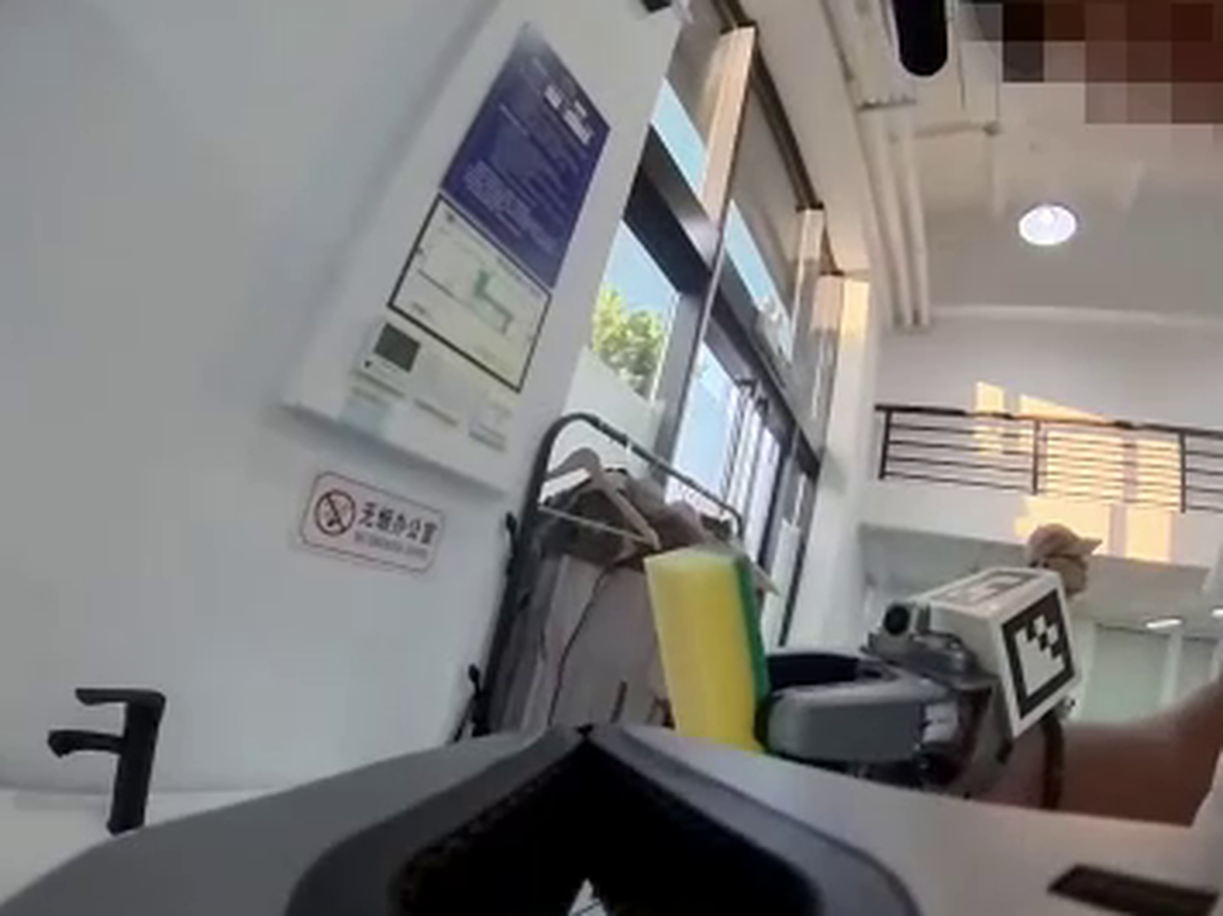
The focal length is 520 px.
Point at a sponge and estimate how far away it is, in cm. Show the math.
Location: (701, 642)
Endpoints: (659, 658), (764, 641)
Apparent size = sqrt((764 - 659)**2 + (658 - 641)**2) = 106 px
True size ~ 4.7 cm
Distance from the camera = focal length * true size / apparent size = 520 * 4.7 / 106 = 23.1 cm
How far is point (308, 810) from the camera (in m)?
0.06
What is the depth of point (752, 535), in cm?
333.2
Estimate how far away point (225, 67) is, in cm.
51.4
